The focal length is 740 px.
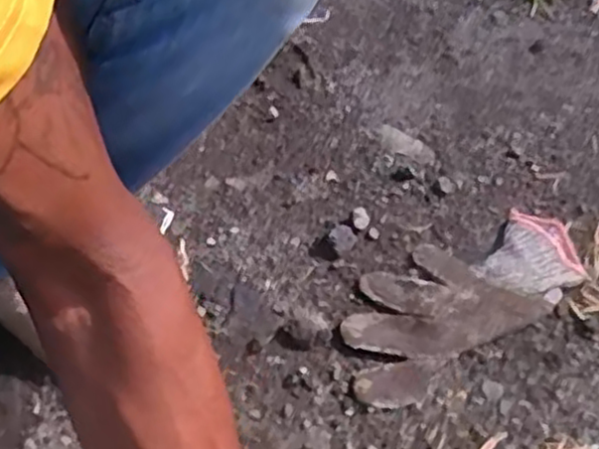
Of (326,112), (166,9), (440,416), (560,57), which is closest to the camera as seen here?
(166,9)

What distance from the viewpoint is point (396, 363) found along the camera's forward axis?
59.9cm

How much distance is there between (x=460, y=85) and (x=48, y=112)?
61.0 cm

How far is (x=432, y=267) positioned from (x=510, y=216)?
4.04 inches

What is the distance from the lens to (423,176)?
0.730 m

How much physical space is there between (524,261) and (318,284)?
0.184 m

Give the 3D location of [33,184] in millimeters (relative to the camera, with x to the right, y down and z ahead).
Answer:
(-105, -16, 286)

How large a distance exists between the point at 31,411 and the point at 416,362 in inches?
12.11

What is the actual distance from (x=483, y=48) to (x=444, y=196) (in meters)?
0.229

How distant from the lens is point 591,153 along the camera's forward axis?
766mm

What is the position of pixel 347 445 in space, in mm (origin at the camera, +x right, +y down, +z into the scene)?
(37, 170, 567)

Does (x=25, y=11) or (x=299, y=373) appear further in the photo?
(x=299, y=373)

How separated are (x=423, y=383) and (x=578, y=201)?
0.861ft

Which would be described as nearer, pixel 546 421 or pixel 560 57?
pixel 546 421

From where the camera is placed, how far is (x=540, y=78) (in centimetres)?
82.7

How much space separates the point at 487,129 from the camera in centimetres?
77.5

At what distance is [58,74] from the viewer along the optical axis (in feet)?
0.943

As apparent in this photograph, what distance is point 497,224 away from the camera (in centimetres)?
70.2

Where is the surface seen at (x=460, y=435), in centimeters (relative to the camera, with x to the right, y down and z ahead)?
(12.3, 16.2, 57.0)

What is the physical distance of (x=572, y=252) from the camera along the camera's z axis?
2.227 feet

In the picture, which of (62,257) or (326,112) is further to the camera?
(326,112)

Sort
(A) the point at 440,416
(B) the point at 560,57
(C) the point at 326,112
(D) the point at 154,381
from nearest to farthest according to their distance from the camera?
(D) the point at 154,381 < (A) the point at 440,416 < (C) the point at 326,112 < (B) the point at 560,57

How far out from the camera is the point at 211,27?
0.315 meters
